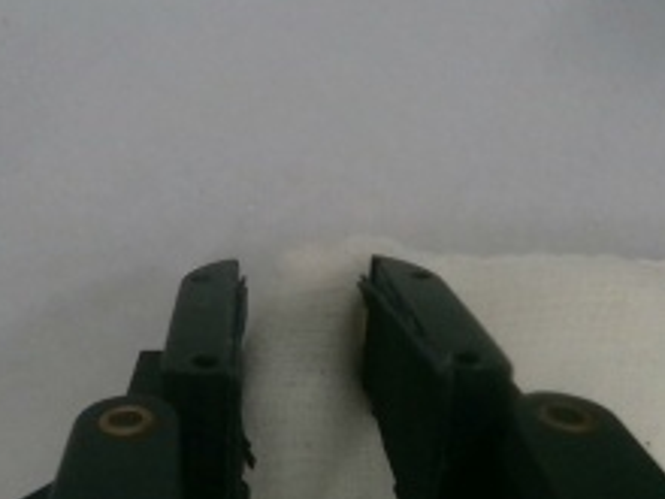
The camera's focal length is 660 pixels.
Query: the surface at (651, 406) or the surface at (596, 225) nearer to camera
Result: The surface at (651, 406)
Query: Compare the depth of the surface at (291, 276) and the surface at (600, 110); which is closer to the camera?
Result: The surface at (291, 276)
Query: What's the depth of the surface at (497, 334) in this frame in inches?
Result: 4.1 in
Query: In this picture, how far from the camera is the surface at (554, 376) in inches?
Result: 4.1 in
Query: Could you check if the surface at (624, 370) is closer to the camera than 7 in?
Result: Yes
